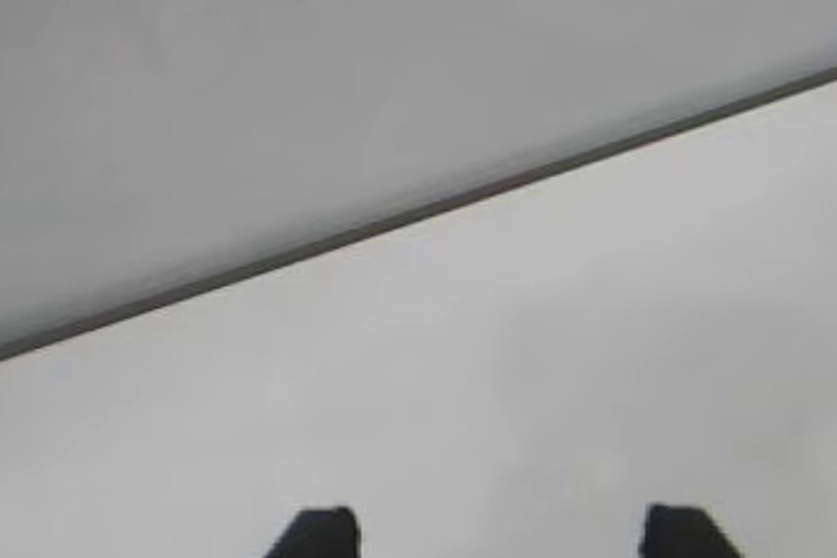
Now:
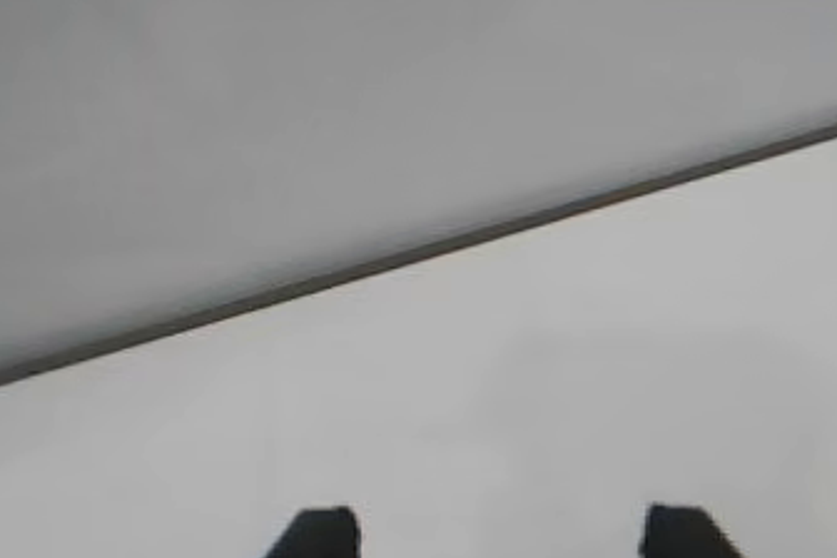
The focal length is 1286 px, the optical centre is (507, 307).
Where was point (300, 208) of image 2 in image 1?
[280, 174]
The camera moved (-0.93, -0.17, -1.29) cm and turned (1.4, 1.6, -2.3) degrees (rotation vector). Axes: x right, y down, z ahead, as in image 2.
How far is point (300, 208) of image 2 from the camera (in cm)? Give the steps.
Same point in image 1: (280, 174)
Lens distortion: small
With the camera's turn undone = (280, 174) rotated by (-1.4, -1.6, 2.3) degrees = (248, 195)
Disparity in x = 248 - 300 = -52 px
Pixels from centre = 248 - 507 = -259 px
Depth = (focal length * move right - pixels from centre * move ahead) / disparity = (1286 * (-0.93) - (-259) * (-1.29)) / (-52) = (-1195.98 - 334.11) / (-52) = -1530.09 / (-52) = 29.4 cm
